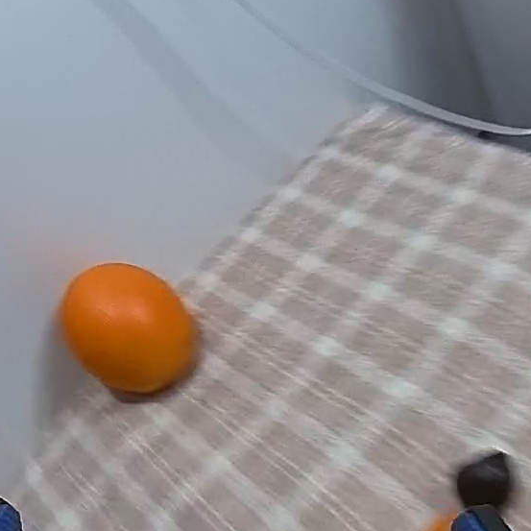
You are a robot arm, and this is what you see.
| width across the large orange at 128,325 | 6 centimeters |
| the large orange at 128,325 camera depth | 30 centimeters |
